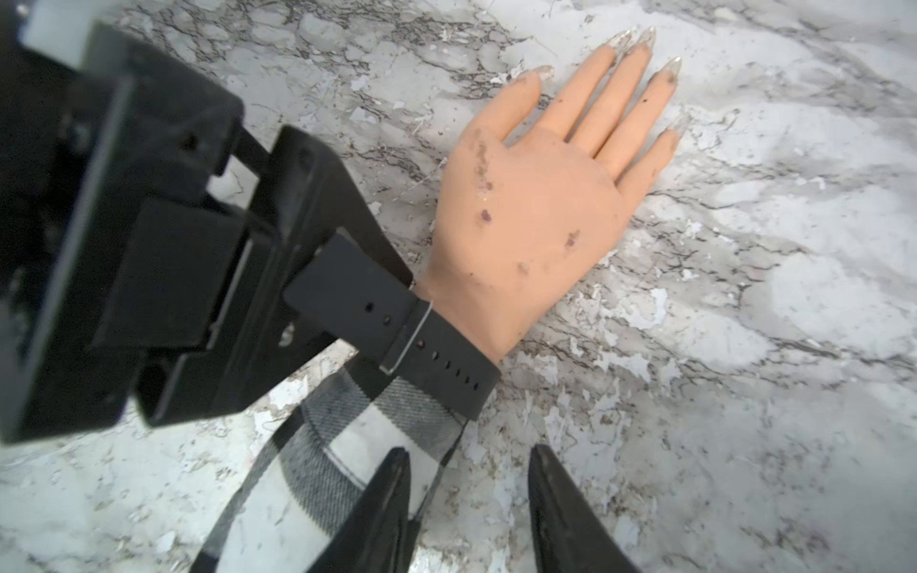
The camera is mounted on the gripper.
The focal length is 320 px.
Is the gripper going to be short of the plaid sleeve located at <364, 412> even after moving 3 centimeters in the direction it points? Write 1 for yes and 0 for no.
0
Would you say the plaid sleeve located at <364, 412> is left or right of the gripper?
Left
